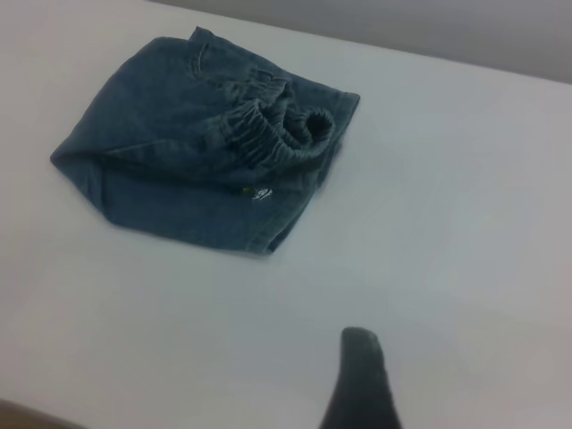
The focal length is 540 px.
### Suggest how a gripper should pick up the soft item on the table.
Pinch a raised fold, then lift

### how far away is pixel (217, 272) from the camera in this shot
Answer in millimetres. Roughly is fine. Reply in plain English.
Along the camera's viewing axis, pixel (217, 272) is 514 millimeters out.

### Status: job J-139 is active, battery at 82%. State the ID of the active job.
The active job is J-139.

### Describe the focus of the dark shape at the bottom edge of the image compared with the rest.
The dark shape at the bottom edge is blurry, while the rest of the scene is sharper.

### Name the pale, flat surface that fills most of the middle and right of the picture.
A white tabletop

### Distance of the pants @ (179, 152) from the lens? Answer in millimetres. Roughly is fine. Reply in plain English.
The camera sees the pants @ (179, 152) at a depth of 542 millimeters.

